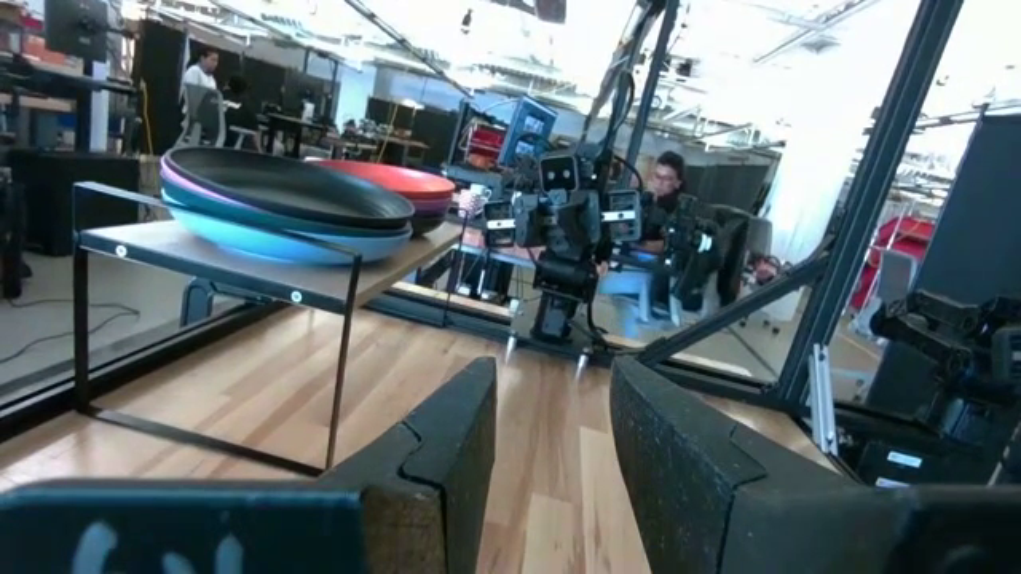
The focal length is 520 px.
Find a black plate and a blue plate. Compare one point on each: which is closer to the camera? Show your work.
Black plate: pixel (278, 184), depth ≈ 47.4 cm
Blue plate: pixel (232, 236), depth ≈ 35.3 cm
Compare the depths: 35.3 < 47.4
Closer to the camera: blue plate
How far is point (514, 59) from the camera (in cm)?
419.1
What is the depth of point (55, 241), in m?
3.02
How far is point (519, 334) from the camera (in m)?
0.78
